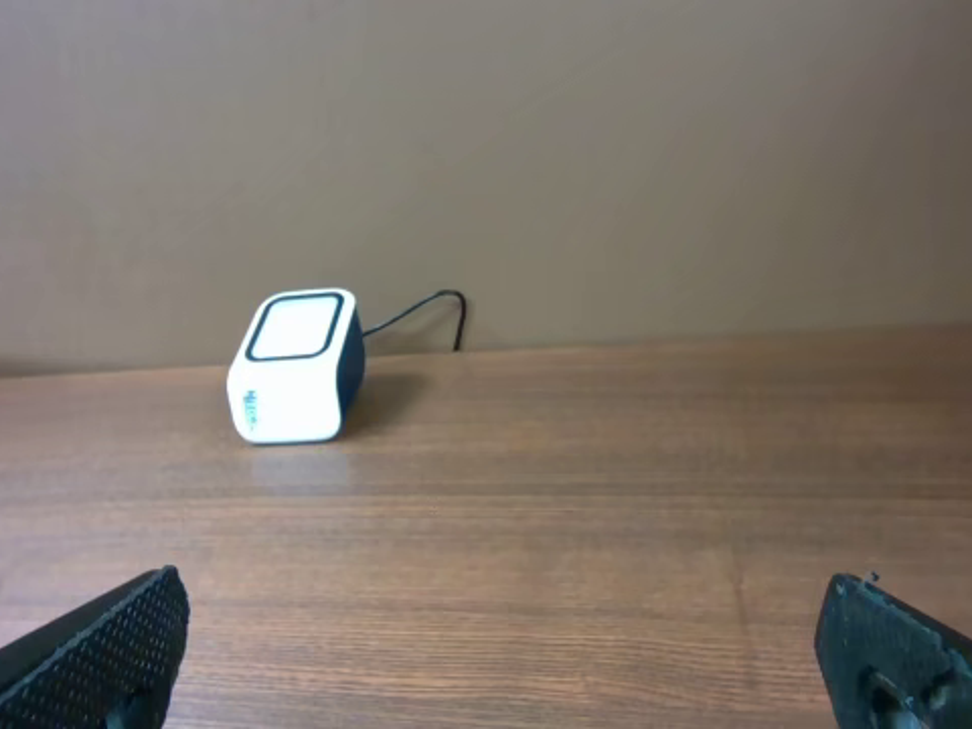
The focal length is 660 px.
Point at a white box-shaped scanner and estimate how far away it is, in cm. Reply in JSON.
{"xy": [298, 361], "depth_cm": 50.4}
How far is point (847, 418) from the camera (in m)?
0.460
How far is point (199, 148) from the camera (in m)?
0.589
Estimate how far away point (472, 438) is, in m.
0.491
